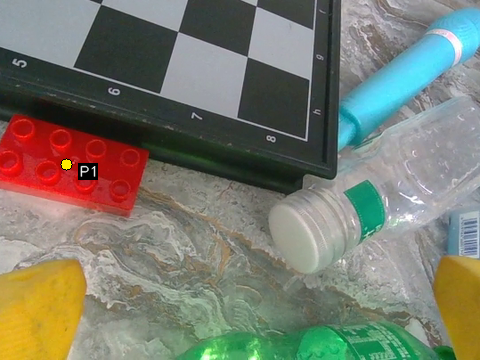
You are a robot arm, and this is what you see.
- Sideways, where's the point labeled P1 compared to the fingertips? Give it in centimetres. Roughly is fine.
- 9cm left
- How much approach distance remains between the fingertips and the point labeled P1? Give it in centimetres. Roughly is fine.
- 7cm
